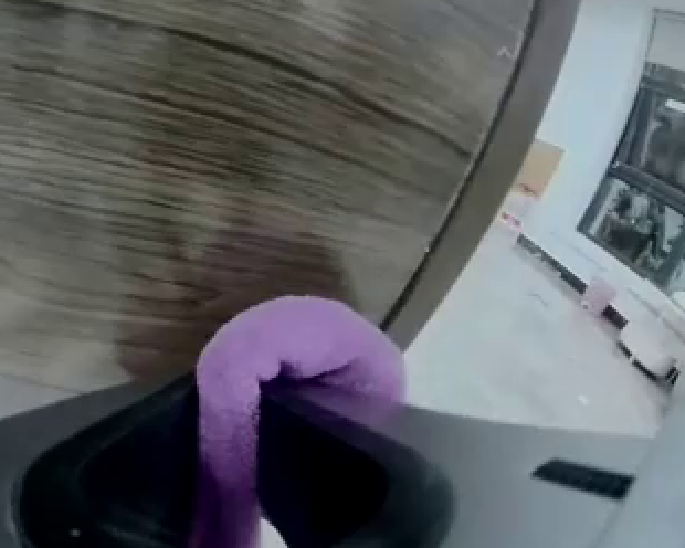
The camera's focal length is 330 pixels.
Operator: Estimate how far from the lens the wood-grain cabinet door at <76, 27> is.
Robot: 40 mm
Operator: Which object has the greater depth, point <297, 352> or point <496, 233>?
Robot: point <496, 233>
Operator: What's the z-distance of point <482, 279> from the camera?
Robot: 2005 mm
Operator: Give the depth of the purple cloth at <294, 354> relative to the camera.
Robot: 94 mm
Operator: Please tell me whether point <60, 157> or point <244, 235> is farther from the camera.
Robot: point <244, 235>
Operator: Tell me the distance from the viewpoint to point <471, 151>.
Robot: 100 mm
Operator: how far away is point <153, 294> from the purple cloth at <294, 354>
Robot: 44 mm
